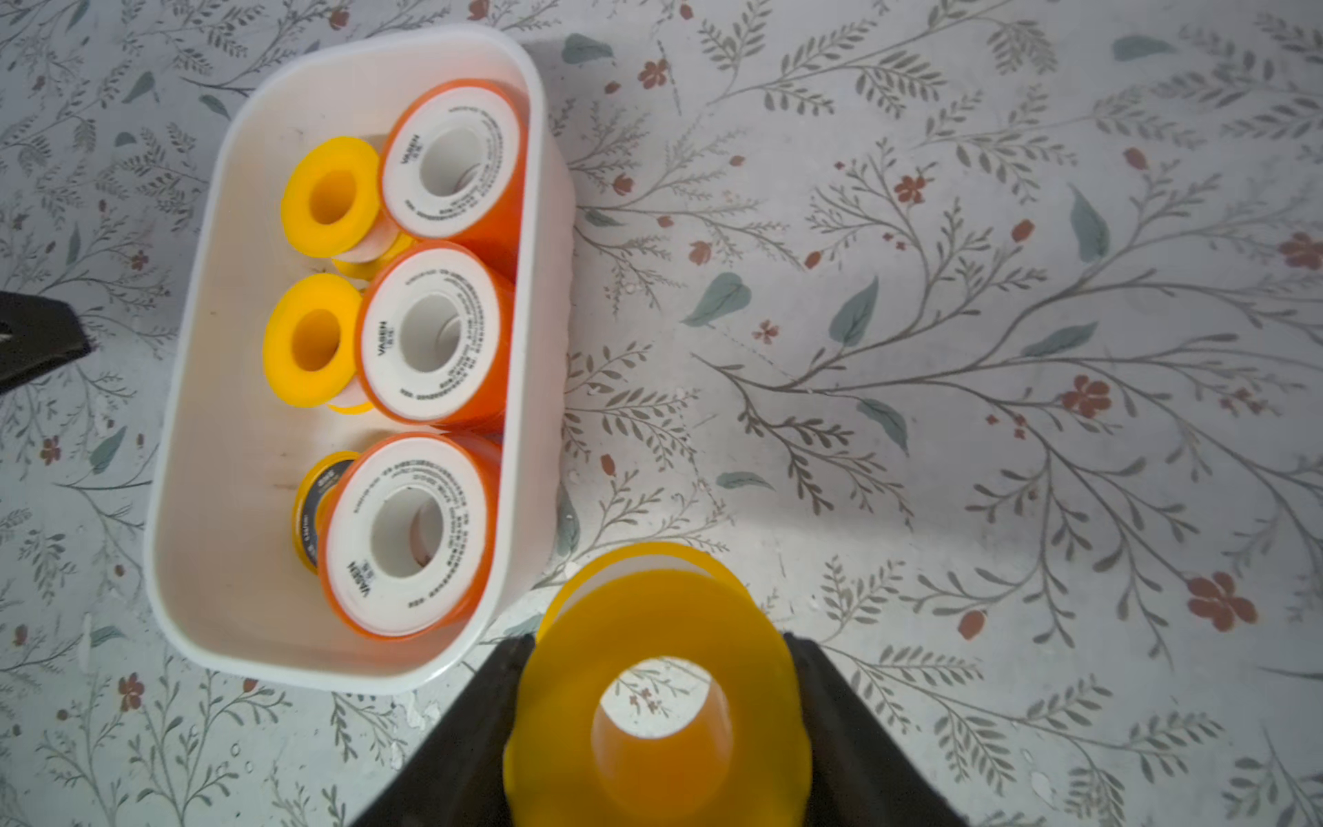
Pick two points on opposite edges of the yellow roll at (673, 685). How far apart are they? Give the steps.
Real span: about 4.9 cm
Opposite edges: (519, 685), (797, 685)
Span in pixels = 797 - 519 = 278 px
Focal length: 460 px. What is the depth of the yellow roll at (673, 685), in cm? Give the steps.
Distance = focal length * real span / span in pixels = 460 * 4.9 / 278 = 8.1 cm
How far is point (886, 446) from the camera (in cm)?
19.5
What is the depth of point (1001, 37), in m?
0.212
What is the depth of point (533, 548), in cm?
18.4
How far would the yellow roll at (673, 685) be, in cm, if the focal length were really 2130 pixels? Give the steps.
Distance = focal length * real span / span in pixels = 2130 * 4.9 / 278 = 37.5 cm
